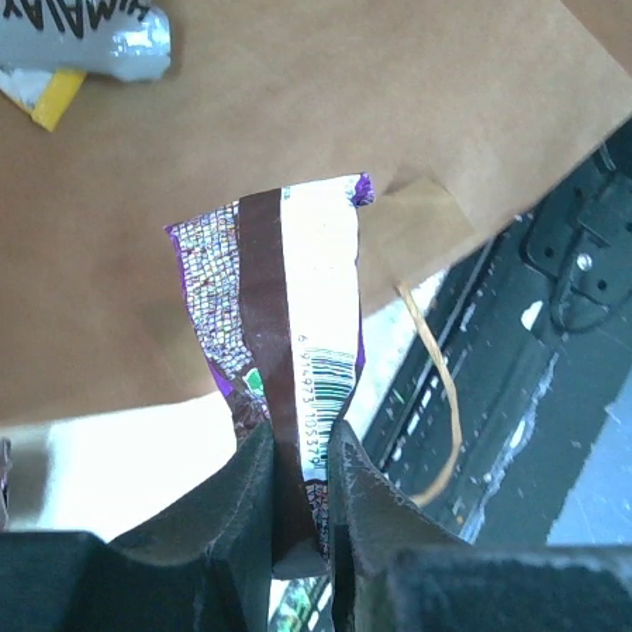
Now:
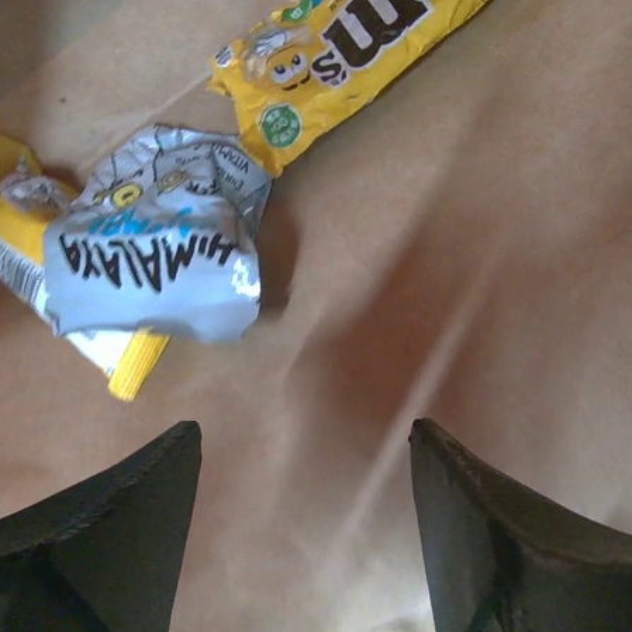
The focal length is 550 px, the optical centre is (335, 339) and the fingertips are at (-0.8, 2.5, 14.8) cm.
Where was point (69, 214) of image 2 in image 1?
out of view
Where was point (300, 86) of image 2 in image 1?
out of view
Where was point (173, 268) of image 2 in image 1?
[95, 19]
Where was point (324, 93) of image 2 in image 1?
out of view
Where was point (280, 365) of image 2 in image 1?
[178, 111]
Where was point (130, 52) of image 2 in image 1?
out of view
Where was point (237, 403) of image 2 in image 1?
[145, 137]
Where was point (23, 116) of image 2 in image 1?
out of view
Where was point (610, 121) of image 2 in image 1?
out of view
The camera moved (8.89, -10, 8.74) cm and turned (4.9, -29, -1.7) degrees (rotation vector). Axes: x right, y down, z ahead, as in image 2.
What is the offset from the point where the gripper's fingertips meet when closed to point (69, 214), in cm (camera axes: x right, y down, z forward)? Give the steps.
Match in image 1: out of view, so can't triangulate
Depth by eye ≈ 21.1 cm
Right of the camera = (x − centre x) × depth / focal length = (69 − 335) × 21.1 / 550 = -10.2 cm
Down from the camera = (y − centre y) × depth / focal length = (214 − 339) × 21.1 / 550 = -4.8 cm
Offset = (right, down, depth) − fingertips = (-10.2, -4.8, 21.1) − (-0.8, 2.5, 14.8) = (-9.4, -7.3, 6.3) cm
Between the fingers? no
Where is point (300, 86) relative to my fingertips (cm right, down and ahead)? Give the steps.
Match in image 1: out of view, so can't triangulate
Depth by eye ≈ 19.2 cm
Right of the camera = (x − centre x) × depth / focal length = (300 − 335) × 19.2 / 550 = -1.2 cm
Down from the camera = (y − centre y) × depth / focal length = (86 − 339) × 19.2 / 550 = -8.8 cm
Offset = (right, down, depth) − fingertips = (-1.2, -8.8, 19.2) − (-0.8, 2.5, 14.8) = (-0.4, -11.3, 4.4) cm
Between the fingers? no
